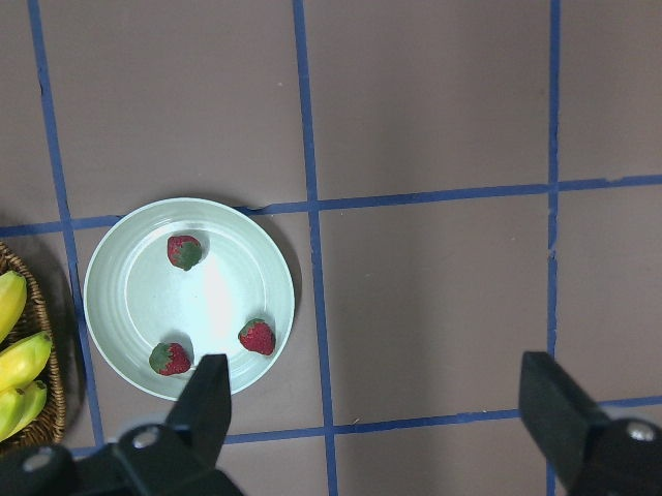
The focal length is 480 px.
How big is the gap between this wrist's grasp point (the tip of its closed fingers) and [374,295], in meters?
0.329

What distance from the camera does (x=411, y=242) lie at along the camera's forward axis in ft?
1.575

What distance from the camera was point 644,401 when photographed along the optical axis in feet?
1.707

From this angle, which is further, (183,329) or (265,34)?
(183,329)

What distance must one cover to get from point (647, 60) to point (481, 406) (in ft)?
1.250

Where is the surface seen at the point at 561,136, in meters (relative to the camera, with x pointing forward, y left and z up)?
(0.471, -0.216, 0.107)

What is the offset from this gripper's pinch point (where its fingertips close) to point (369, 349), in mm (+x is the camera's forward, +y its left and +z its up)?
(337, -19, -67)

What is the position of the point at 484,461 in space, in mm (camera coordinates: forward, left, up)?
(521, -156, -232)

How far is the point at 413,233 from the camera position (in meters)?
0.479

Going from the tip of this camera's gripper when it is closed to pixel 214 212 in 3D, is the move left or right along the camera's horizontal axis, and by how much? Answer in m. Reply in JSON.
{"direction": "left", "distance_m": 0.127}

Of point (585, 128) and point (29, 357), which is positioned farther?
point (585, 128)

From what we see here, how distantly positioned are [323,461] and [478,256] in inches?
10.61

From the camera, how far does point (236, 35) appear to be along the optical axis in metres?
0.442

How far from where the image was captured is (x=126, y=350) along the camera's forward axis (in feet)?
1.542

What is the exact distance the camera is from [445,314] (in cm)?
49.3

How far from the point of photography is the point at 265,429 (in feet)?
1.654

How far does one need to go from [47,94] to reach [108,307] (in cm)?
20.5

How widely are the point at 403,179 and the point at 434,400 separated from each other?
9.18 inches

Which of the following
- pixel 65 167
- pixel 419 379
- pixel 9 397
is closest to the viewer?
pixel 9 397

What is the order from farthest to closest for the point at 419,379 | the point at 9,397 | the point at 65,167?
1. the point at 419,379
2. the point at 65,167
3. the point at 9,397

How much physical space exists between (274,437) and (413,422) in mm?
146

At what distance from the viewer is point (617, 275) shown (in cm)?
49.6

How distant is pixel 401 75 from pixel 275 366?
0.311m

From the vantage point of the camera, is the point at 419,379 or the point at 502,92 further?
the point at 419,379

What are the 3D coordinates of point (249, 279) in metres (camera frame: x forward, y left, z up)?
(0.473, 0.088, -0.032)

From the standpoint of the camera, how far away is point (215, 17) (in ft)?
1.440

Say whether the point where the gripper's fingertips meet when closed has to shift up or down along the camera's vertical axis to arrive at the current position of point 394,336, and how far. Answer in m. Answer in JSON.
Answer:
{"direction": "down", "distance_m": 0.053}
